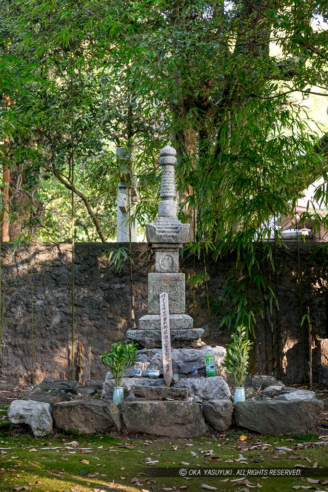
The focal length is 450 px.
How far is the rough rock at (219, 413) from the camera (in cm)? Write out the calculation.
Edges: (221, 399), (221, 432)
Real size ≈ 26.3 cm
Size in pixels = 432 − 399 = 33 px
Depth = focal length × real size / size in pixels = 450 × 26.3 / 33 = 358.6 cm
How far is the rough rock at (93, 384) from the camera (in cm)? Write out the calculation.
Edges: (84, 385), (103, 385)
Real size ≈ 20.2 cm
Size in pixels = 103 − 84 = 19 px
Depth = focal length × real size / size in pixels = 450 × 20.2 / 19 = 478.4 cm
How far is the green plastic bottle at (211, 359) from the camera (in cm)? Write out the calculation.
Edges: (209, 346), (211, 376)
Real size ≈ 26.3 cm
Size in pixels = √((211 − 209)² + (376 − 346)²) = 30 px
Depth = focal length × real size / size in pixels = 450 × 26.3 / 30 = 394.5 cm
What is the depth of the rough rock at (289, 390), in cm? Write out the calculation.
Edges: (280, 393), (296, 389)
Real size ≈ 15.6 cm
Size in pixels = √((296 − 280)² + (393 − 389)²) = 16 px
Depth = focal length × real size / size in pixels = 450 × 15.6 / 16 = 438.8 cm
